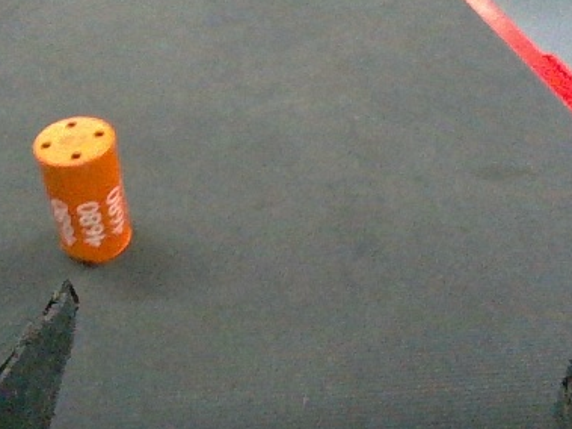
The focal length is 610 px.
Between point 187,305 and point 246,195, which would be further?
point 246,195

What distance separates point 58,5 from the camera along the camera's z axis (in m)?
0.676

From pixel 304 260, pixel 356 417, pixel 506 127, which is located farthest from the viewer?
pixel 506 127

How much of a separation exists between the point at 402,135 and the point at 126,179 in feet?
0.732

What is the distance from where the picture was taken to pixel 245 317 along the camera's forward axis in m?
0.349

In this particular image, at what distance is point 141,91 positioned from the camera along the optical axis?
0.532m

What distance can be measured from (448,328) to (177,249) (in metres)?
0.168

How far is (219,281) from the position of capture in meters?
0.367

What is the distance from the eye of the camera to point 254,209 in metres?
0.418

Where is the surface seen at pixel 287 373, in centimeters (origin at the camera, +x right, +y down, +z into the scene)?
(0.0, 8.3, 32.6)

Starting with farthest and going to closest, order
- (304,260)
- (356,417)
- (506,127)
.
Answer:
(506,127), (304,260), (356,417)

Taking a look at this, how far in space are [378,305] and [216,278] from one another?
96 millimetres

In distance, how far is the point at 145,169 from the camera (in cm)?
44.3

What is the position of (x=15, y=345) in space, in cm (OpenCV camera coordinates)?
(-3.7, 1.8, 8.3)

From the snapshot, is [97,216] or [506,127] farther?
[506,127]

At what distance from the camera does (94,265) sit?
36.9cm

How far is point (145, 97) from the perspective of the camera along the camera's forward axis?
0.525 meters

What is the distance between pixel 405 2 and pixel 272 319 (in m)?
0.514

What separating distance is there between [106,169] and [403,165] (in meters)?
0.232

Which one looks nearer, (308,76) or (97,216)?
(97,216)

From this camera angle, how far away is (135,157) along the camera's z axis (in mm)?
455

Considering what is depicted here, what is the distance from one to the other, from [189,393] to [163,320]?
47mm

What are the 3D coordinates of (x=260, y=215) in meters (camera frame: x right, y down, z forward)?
(-0.018, 0.000, 0.413)
